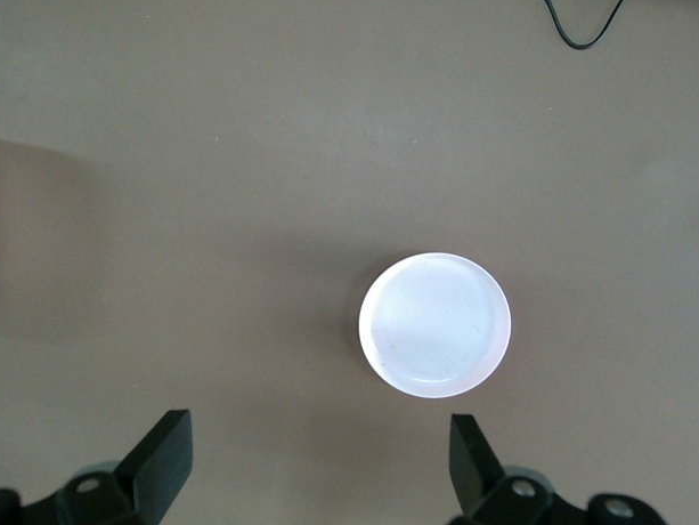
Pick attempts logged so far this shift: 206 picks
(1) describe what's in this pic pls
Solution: A white round dish sits on a plain grey-beige surface, with two black gripper fingers at the bottom edge and a dark cable at the top right.
(2) How far is the pale round plate at (435, 325) from where the picture was taken? (in m) No need to be exact.
Solution: Around 0.55 m.
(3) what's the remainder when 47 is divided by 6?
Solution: The remainder is 5.
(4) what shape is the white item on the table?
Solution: Round
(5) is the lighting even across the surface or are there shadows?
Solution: Uneven, with soft shadows
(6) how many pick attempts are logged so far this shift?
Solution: 206 picks have been logged so far this shift.
